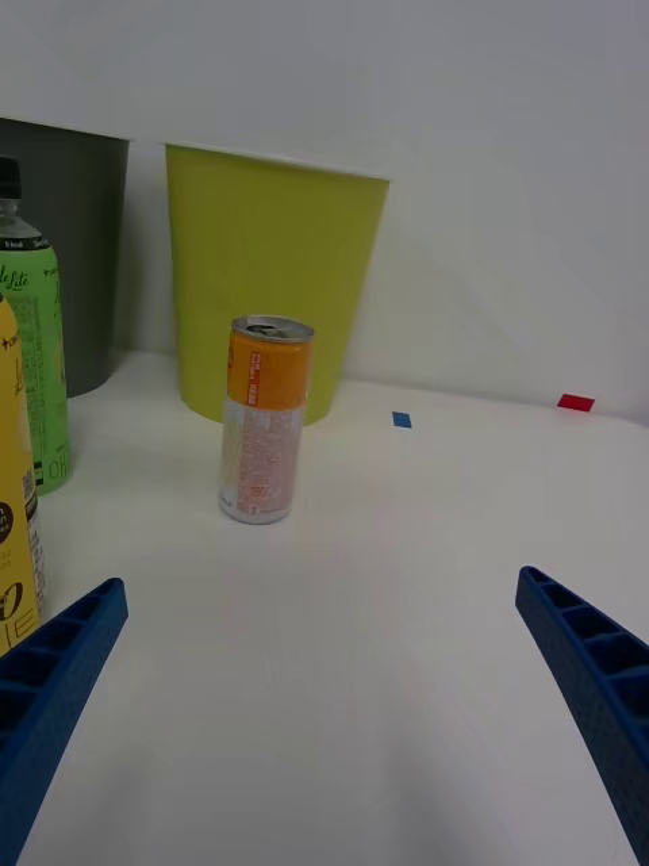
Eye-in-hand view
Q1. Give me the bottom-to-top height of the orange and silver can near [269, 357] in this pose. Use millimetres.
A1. 133 millimeters

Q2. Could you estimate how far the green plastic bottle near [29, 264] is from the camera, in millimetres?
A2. 279 millimeters

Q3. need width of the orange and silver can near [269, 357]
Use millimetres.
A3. 51 millimeters

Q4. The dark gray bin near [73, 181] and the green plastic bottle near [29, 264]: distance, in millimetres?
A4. 181 millimeters

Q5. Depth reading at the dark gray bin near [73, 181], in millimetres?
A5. 417 millimeters

